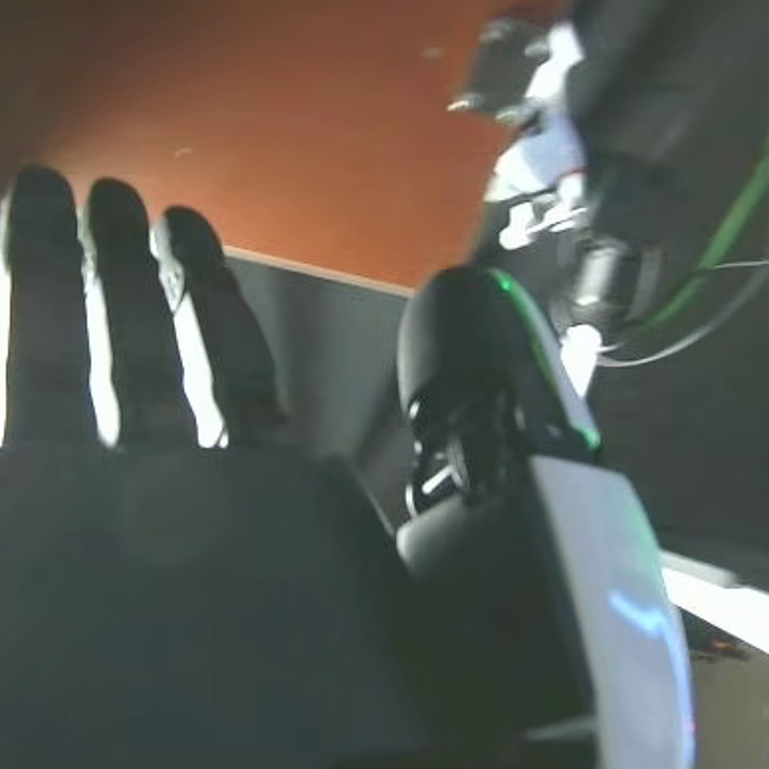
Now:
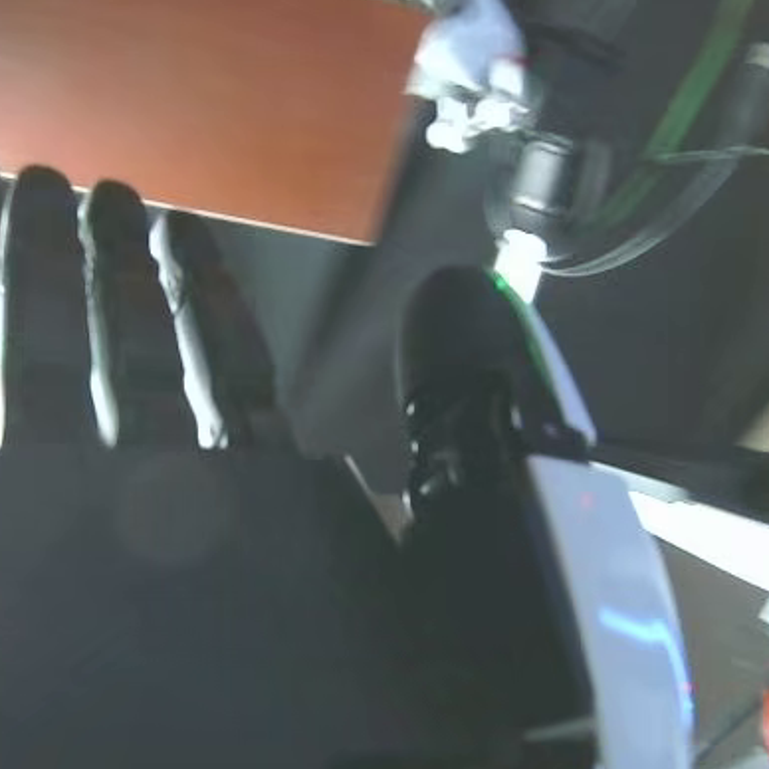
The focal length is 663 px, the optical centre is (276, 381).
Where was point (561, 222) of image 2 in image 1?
[615, 316]
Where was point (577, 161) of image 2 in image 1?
[632, 263]
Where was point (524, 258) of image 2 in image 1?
[581, 350]
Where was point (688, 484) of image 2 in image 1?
[735, 567]
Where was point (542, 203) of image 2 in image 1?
[597, 297]
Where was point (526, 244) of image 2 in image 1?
[583, 337]
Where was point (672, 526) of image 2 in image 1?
[723, 612]
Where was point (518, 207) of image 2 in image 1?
[573, 301]
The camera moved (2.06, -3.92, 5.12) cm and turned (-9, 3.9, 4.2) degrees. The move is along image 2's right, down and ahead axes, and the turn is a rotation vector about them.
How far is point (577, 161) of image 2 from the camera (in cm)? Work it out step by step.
Same point in image 1: (632, 263)
Lens distortion: small
Without the rotation = (632, 263) rotated by (9, -3.9, -4.2) degrees = (576, 133)
Shift in y = 133 - 161 = -28 px
Pixels from centre = 133 - 381 = -248 px
Depth = (focal length × move down - pixels from centre × move ahead) / shift = (663 × (-3.92) - (-248) × 5.12) / (-28) = (-2598.96 - (-1269.76)) / (-28) = -1329.2 / (-28) = 47.5 cm
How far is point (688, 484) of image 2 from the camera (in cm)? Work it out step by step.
Same point in image 1: (735, 567)
Lens distortion: too large to triangulate
Depth by eye ≈ 50.6 cm
